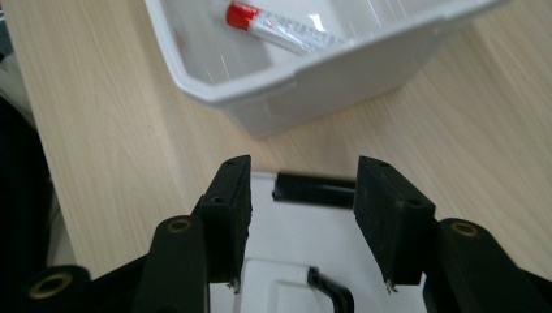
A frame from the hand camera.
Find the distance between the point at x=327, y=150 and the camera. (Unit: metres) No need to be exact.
0.25 m
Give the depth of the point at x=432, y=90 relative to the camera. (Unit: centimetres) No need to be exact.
25 cm
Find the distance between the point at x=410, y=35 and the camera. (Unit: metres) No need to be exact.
0.13 m
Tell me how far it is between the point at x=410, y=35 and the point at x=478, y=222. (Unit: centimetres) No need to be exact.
18 cm
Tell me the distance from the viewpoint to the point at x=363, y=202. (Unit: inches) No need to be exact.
4 in
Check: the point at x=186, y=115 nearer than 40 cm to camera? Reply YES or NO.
YES
